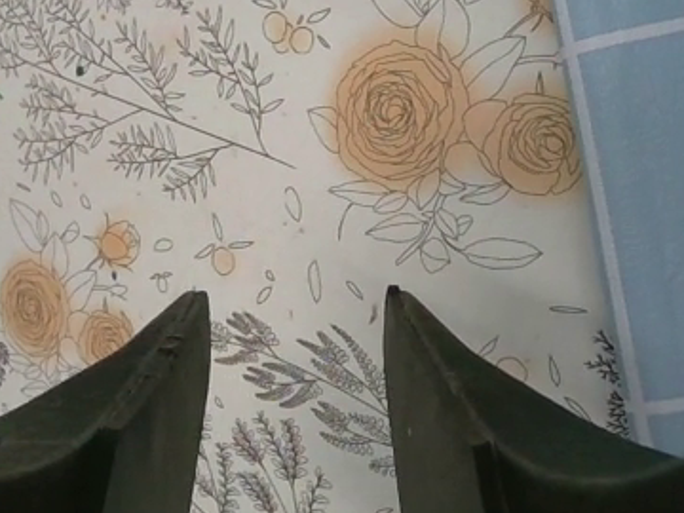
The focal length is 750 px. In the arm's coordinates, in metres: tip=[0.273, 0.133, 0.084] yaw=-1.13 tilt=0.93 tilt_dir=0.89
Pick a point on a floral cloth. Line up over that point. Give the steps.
Floral cloth: at (76, 38)
Going straight down, the gripper lands at: (427, 268)
Offset right in the picture ≈ -0.135 m
Offset up in the picture ≈ 0.076 m
Picture right, in the arm's axes = (cos(yaw), sin(yaw)) = (cos(-1.13), sin(-1.13)) = (0.427, -0.904)
Picture up, in the arm's axes = (-sin(yaw), cos(yaw)) = (0.904, 0.427)
Move = offset right × picture right + offset up × picture up = -0.135 × (0.427, -0.904) + 0.076 × (0.904, 0.427) = (0.011, 0.154) m
New position = tip + move = (0.273, 0.133) + (0.011, 0.154) = (0.284, 0.287) m
Distance to move = √(0.011² + 0.154²) = 0.154 m
Lined up already (within 0.02 m)? 0.154 ≥ 0.02, so no
